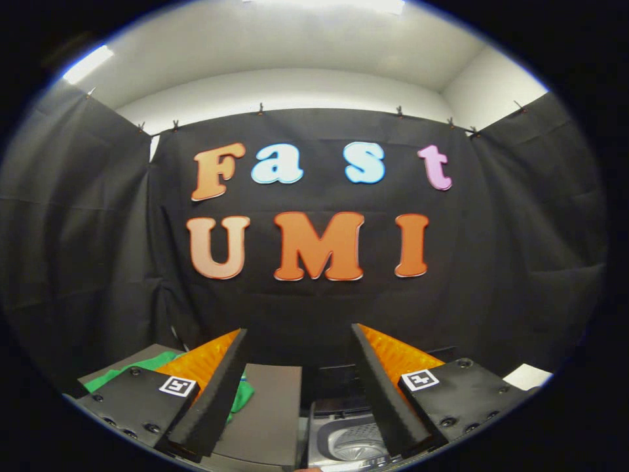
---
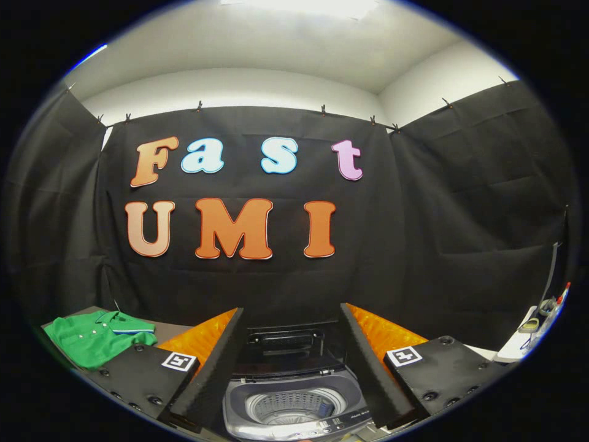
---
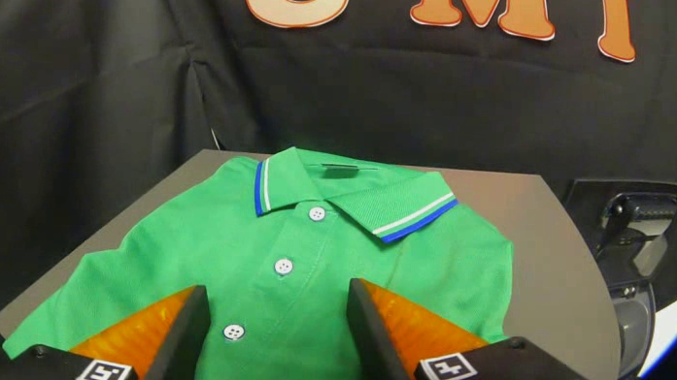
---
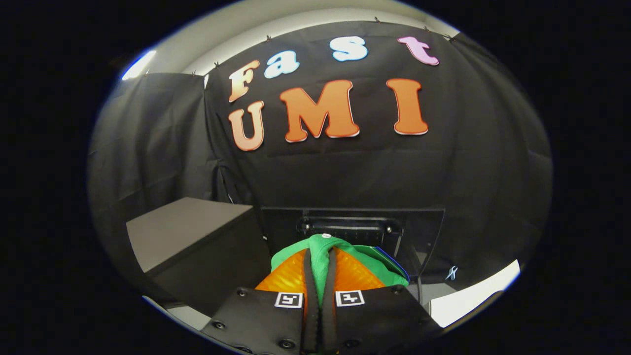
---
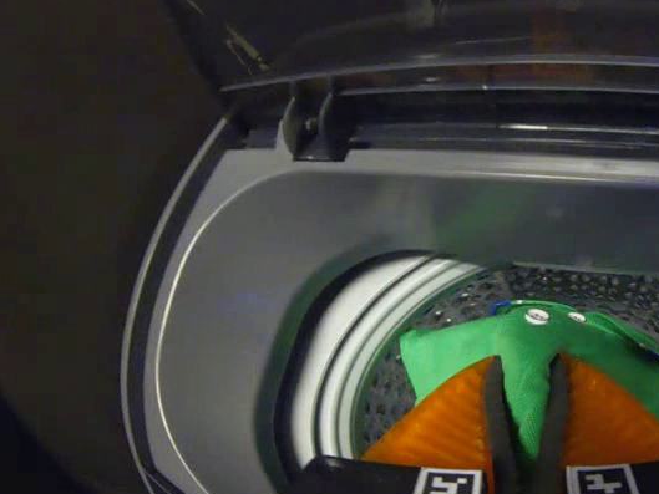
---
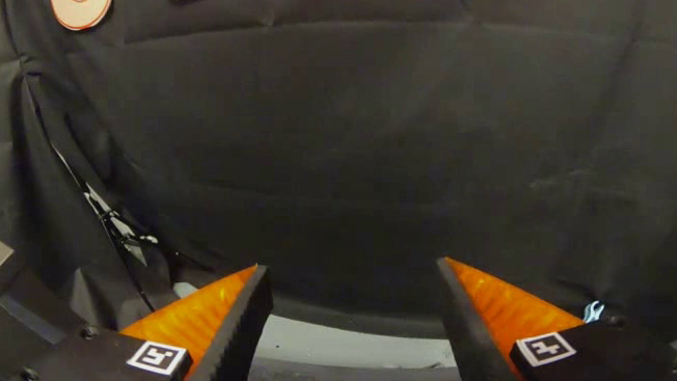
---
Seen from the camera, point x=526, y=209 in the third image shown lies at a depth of 27.8 centimeters.
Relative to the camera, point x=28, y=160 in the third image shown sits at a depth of 46.6 centimeters.
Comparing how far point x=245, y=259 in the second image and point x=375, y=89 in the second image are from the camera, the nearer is point x=245, y=259 in the second image.
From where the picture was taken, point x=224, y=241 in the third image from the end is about 27.6 centimeters away.
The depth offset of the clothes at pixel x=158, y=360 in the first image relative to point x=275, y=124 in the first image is -71.3 centimeters.
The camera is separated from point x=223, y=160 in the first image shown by 99.6 centimeters.
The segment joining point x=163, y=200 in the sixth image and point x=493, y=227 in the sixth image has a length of 89.5 centimeters.
